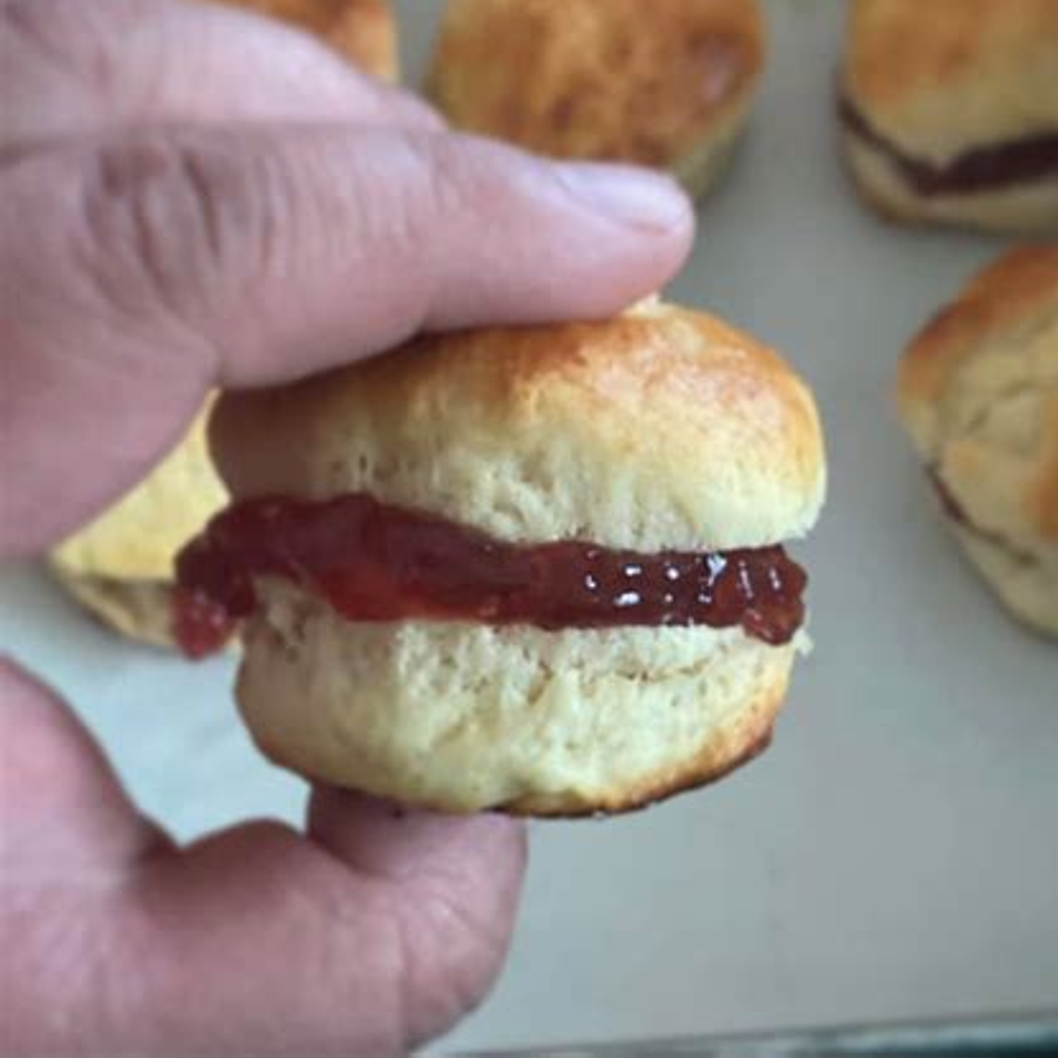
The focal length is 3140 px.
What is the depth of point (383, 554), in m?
0.255
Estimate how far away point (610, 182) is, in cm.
28.1
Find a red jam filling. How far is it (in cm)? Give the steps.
Location: (467, 577)
Edge pixels: (177, 562), (804, 592)
Apparent size = sqrt((804 - 177)^2 + (592 - 562)^2) = 628 px
True size: about 5.1 cm
Distance = focal length * true size / apparent size = 3140 * 5.1 / 628 = 25.5 cm
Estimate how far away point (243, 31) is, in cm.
34.7
